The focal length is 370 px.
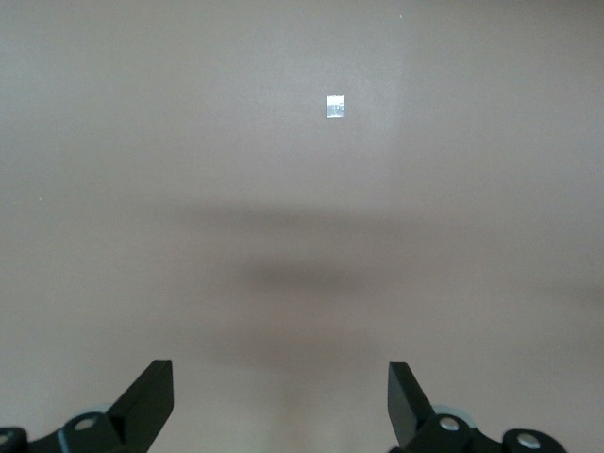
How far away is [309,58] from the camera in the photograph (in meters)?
0.51

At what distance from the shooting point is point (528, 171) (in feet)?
1.76

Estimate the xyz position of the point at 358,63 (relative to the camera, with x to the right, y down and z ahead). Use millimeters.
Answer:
(74, -234, 510)

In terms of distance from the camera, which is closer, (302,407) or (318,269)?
(318,269)

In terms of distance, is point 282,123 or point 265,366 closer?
point 282,123

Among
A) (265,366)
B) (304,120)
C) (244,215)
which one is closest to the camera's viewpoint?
(304,120)

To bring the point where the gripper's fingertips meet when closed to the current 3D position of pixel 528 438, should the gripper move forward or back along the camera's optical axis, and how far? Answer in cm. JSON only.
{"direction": "back", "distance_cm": 6.9}

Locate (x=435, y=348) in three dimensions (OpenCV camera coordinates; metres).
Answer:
(0.220, 0.199, 0.612)

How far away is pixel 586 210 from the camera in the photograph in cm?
54.6

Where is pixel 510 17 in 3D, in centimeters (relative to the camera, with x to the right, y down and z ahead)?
(27.6, -28.7, 48.7)

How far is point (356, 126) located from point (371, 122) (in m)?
0.02

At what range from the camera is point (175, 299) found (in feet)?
2.00

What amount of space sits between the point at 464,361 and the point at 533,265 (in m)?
0.20

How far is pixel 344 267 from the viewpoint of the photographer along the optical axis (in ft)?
1.91

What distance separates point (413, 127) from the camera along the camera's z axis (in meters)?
0.53

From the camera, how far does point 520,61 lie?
50.0 centimetres

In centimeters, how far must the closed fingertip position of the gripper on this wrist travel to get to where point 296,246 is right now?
41.5

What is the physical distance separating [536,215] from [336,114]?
13.37 inches

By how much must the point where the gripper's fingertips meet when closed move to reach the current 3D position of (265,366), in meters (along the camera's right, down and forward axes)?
(-0.058, 0.174, 0.469)

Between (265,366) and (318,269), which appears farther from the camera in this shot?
(265,366)

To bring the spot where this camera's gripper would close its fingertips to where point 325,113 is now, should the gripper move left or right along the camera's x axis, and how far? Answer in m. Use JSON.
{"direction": "right", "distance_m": 0.039}

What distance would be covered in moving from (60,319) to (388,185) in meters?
0.59

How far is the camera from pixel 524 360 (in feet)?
2.01

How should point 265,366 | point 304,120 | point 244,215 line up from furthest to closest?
point 265,366 → point 244,215 → point 304,120

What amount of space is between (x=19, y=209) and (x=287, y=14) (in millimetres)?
513

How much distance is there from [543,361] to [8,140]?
0.93m

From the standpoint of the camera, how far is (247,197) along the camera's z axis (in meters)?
0.56
